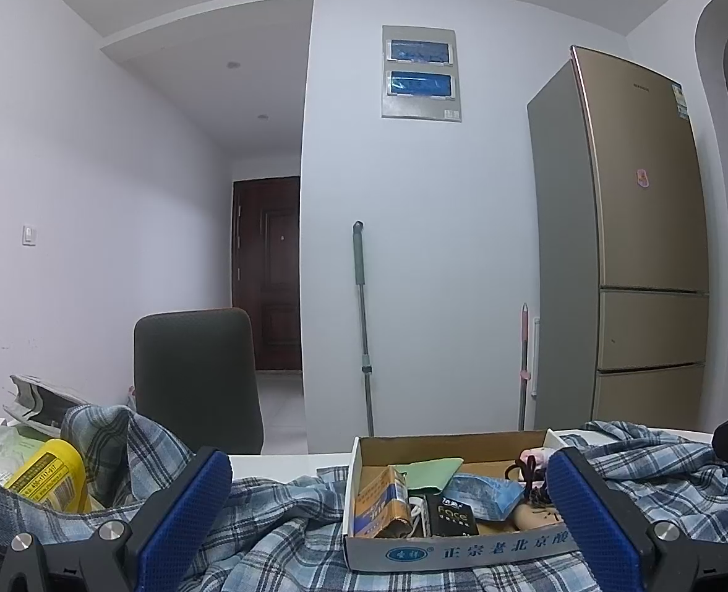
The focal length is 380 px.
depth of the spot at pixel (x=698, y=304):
929 millimeters.
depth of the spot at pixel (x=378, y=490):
316 millimeters.
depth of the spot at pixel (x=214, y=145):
3501 millimeters.
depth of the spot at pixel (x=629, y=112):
916 millimeters.
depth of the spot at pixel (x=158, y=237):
2538 millimeters.
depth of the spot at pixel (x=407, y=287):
1455 millimeters.
